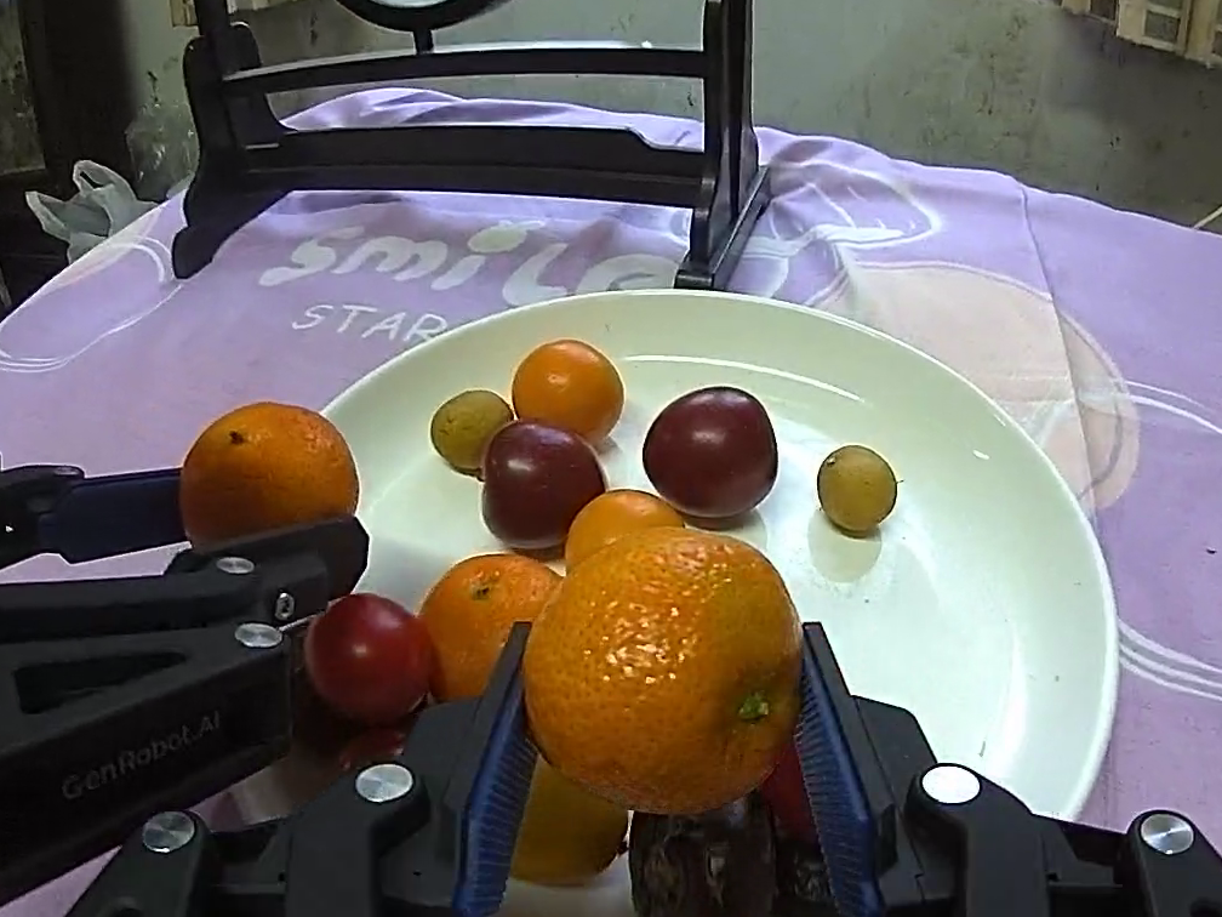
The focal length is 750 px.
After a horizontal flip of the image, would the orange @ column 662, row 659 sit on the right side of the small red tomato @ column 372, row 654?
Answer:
no
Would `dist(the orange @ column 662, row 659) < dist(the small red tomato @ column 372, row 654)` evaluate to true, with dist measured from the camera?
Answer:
yes
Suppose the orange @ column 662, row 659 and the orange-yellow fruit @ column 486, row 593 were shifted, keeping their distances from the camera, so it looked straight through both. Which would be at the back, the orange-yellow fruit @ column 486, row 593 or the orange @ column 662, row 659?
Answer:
the orange-yellow fruit
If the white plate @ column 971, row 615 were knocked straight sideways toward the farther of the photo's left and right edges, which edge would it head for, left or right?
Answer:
left
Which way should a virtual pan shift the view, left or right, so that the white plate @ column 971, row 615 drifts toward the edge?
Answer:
left
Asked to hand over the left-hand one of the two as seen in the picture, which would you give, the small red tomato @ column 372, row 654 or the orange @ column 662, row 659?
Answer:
the small red tomato
